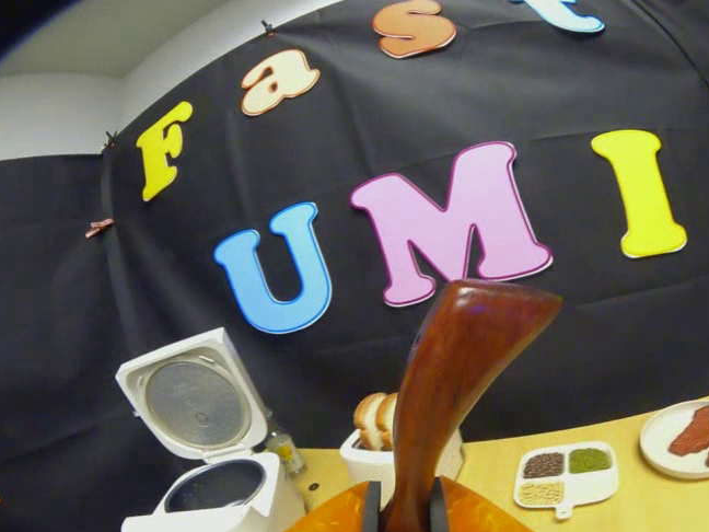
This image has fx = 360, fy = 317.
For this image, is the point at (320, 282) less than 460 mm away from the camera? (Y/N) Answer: N
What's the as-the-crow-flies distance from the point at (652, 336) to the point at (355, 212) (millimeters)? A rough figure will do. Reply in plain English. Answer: About 706 mm, straight-line.
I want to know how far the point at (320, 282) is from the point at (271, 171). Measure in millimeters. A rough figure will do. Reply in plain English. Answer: That's roughly 355 mm.
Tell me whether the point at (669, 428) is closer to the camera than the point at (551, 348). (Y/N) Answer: Y
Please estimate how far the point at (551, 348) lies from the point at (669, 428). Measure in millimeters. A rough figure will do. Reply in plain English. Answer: approx 308 mm
